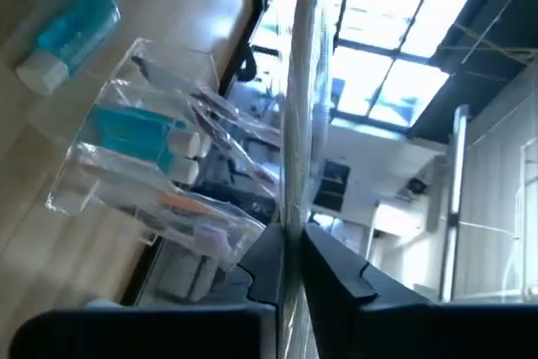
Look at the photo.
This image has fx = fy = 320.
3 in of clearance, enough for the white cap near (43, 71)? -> yes
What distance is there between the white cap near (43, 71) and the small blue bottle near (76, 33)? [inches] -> around 1.6 in
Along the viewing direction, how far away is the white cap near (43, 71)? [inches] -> around 8.2 in
